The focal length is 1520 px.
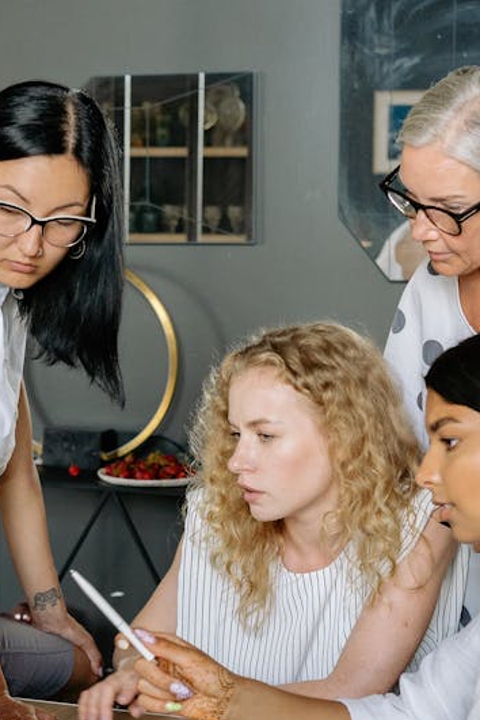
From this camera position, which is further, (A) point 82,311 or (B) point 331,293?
(B) point 331,293

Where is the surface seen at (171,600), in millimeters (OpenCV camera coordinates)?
(-106, 371, 2327)

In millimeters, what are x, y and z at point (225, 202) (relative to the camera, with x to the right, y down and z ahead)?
(-46, -487, 4806)

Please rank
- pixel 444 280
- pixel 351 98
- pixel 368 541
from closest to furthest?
pixel 368 541, pixel 444 280, pixel 351 98

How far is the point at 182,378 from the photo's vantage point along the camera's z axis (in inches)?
192

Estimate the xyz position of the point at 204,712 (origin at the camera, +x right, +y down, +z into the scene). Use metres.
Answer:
(-0.04, 0.39, 1.65)

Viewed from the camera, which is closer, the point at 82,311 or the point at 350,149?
the point at 82,311

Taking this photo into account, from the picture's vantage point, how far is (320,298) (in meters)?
4.73

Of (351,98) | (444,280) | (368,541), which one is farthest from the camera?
(351,98)

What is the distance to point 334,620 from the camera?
7.14ft

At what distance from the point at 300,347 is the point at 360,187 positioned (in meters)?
2.48

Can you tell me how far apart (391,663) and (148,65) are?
125 inches

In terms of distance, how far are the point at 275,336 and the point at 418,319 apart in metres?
0.46

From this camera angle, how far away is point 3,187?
2140 millimetres

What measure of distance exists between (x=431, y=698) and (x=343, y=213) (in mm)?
3098

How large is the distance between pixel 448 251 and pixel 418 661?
2.06 ft

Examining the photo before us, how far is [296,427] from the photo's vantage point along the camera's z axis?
7.19 ft

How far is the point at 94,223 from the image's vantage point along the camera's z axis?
87.2 inches

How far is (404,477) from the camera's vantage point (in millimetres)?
2252

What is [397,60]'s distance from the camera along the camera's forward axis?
181 inches

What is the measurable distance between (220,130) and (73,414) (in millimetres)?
1029

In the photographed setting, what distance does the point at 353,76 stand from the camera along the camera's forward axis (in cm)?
462
